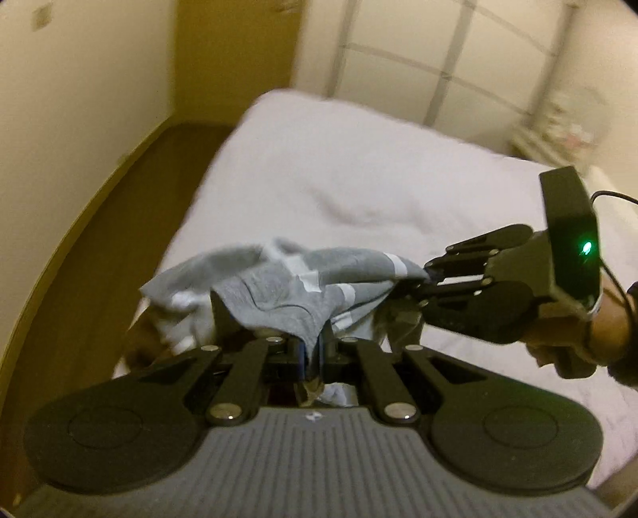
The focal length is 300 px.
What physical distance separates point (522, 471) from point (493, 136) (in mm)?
2618

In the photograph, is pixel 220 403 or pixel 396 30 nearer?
pixel 220 403

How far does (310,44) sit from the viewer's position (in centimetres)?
158.1

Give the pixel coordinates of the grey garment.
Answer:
[279,287]

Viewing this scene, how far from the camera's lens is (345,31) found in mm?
1524

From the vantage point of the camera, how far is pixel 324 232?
53.5 centimetres

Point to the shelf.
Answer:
(542, 149)

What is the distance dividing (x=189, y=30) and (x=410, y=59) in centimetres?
149.8

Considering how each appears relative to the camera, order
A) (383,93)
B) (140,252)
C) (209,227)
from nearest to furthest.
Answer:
(209,227) → (140,252) → (383,93)

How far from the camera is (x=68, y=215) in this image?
109.3 centimetres

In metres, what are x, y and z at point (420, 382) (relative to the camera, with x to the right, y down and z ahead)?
(0.030, 0.035, 0.075)

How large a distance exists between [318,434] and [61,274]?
1.47 m

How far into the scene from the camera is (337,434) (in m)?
0.06

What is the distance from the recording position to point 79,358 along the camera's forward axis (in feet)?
2.59

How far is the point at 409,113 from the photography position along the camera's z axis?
1959 mm

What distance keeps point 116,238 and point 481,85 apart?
254.0cm

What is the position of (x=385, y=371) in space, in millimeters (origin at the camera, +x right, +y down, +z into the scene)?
(20, 32, 78)

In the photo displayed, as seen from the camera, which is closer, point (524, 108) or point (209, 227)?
point (209, 227)

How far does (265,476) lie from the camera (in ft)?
0.14
